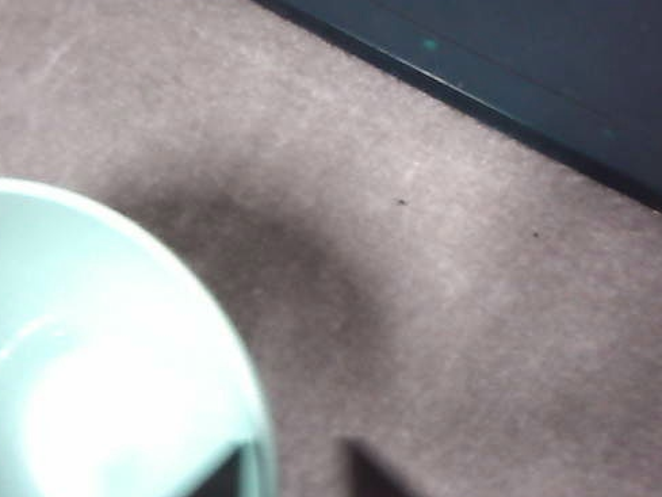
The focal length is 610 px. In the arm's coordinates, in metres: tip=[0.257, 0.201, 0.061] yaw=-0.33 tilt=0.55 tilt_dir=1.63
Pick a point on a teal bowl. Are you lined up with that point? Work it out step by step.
Teal bowl: at (53, 381)
Spot straight below the gripper: (327, 445)
Offset right in the picture ≈ -0.070 m
Offset up in the picture ≈ 0.016 m
Picture right, in the arm's axes = (cos(yaw), sin(yaw)) = (cos(-0.33), sin(-0.33)) = (0.946, -0.324)
Picture up, in the arm's axes = (-sin(yaw), cos(yaw)) = (0.324, 0.946)
Move = offset right × picture right + offset up × picture up = -0.070 × (0.946, -0.324) + 0.016 × (0.324, 0.946) = (-0.061, 0.038) m
New position = tip + move = (0.257, 0.201) + (-0.061, 0.038) = (0.196, 0.239) m
Length of the move = √((-0.061)² + 0.038²) = 0.072 m
Lined up (within 0.02 m)? 0.072 ≥ 0.02, so no
